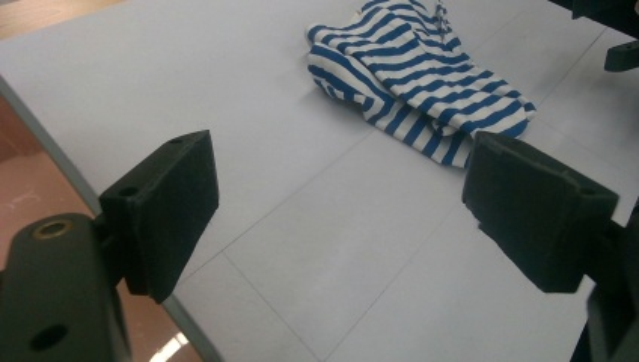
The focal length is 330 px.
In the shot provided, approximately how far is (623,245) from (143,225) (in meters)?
0.096

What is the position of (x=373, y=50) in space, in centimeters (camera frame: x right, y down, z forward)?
(4.8, -11.8, 29.5)

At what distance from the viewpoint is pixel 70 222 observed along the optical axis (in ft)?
0.220

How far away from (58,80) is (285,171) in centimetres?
21.5

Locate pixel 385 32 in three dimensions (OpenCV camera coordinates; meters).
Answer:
(0.064, -0.146, 0.319)

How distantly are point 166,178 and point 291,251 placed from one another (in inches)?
5.93

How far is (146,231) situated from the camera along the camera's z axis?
0.069m

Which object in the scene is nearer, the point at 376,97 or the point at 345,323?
the point at 345,323

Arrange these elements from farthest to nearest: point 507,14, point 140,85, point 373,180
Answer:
point 507,14, point 140,85, point 373,180

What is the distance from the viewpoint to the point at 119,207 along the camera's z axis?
0.066 m

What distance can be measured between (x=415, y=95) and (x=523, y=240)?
21.1 cm

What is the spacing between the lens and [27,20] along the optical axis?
34.3 cm

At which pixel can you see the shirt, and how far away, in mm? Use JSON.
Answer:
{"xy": [421, 68], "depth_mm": 305}

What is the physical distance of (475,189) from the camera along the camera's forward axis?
0.095 m

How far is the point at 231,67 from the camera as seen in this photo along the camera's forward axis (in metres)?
0.314

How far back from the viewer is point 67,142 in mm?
245

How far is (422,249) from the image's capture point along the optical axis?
0.230 metres

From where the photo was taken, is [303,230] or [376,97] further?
[376,97]
